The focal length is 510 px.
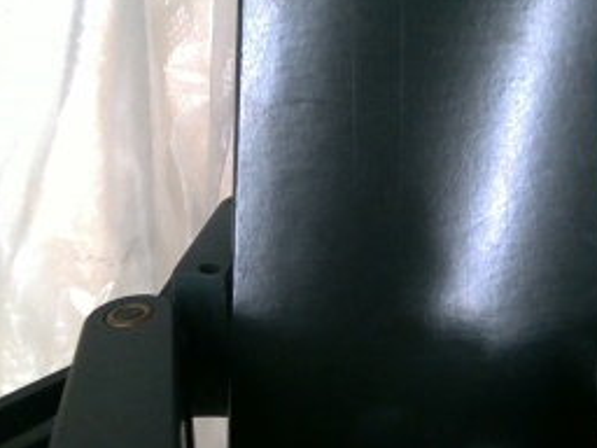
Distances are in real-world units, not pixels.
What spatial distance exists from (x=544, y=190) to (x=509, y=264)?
0.040 ft

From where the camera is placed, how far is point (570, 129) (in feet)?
0.229

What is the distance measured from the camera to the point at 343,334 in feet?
0.241

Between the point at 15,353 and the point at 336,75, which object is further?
the point at 15,353

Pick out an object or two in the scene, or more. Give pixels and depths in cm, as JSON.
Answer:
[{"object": "bag", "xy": [40, 124], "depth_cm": 13.6}, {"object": "black box", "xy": [420, 229], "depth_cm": 7.2}]

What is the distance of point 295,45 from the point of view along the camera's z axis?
0.075 meters

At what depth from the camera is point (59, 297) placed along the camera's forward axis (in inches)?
5.52

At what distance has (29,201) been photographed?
5.39 inches

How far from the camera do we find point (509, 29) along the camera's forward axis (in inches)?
2.79

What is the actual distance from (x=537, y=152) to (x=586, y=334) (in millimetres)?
28

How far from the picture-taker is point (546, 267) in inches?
2.76

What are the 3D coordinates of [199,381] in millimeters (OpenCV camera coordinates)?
(-16, 26, 85)

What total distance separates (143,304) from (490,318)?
0.052m

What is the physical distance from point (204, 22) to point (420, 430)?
11.0 centimetres

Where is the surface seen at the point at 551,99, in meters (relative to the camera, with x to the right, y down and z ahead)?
(0.037, -0.018, 0.070)

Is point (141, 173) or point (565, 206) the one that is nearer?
point (565, 206)

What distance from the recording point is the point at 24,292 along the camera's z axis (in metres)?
0.140
